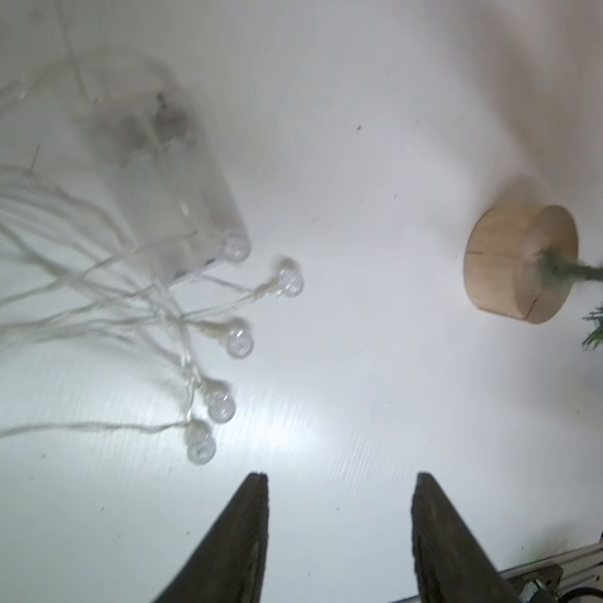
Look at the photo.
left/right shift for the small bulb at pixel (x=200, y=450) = Left 3.5 inches
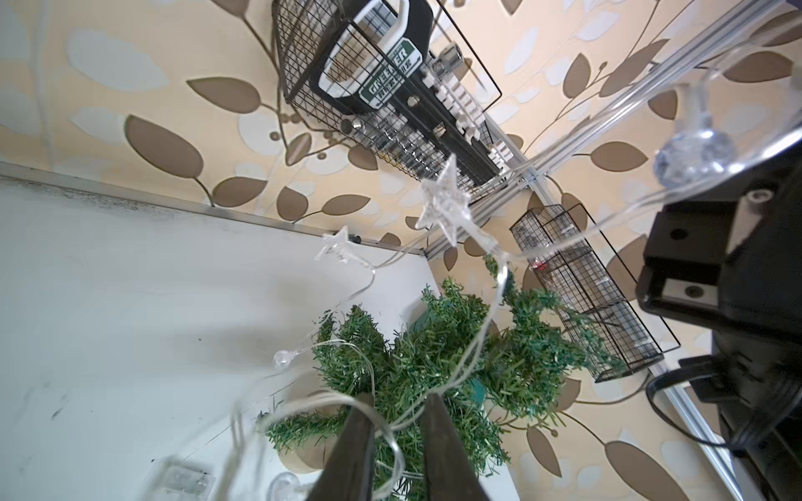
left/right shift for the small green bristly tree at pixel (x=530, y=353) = Right 4.3 inches
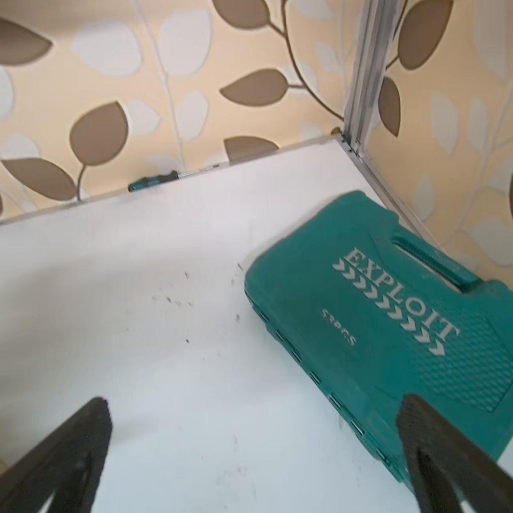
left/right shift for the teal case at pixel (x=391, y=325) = Right 5.2 inches
